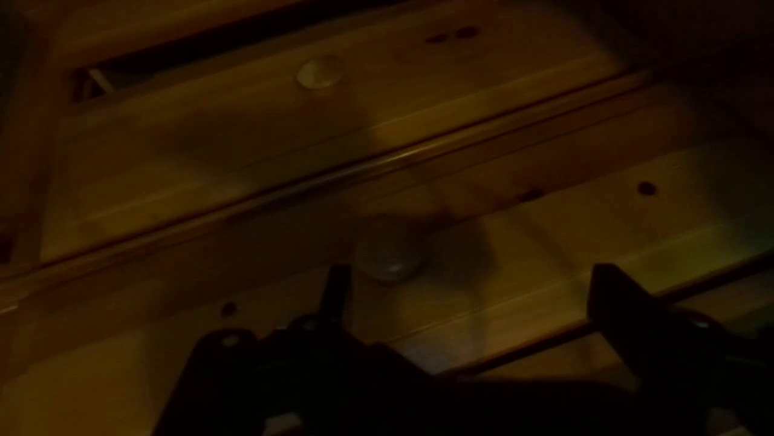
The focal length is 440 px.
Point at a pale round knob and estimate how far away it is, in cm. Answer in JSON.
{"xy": [321, 73], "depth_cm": 41.0}
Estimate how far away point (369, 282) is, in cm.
27.8
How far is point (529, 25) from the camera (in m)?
0.418
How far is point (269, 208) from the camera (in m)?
0.331
